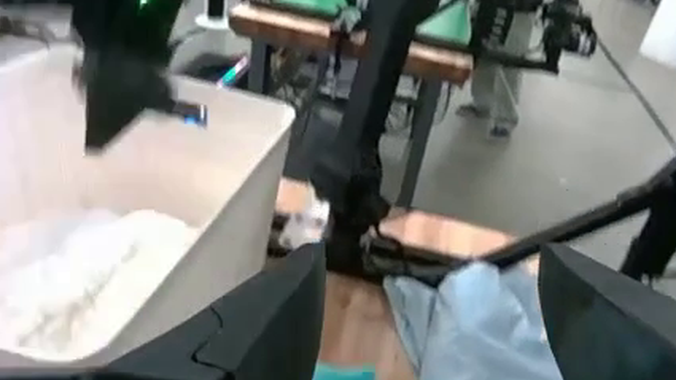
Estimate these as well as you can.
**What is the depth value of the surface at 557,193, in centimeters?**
approximately 268.6 cm

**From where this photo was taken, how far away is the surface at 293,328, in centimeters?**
approximately 8.2 cm

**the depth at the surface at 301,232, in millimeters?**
approximately 717 mm

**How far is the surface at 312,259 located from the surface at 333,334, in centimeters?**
approximately 53.0 cm

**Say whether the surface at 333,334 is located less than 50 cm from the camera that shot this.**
no

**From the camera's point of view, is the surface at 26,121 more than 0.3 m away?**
yes

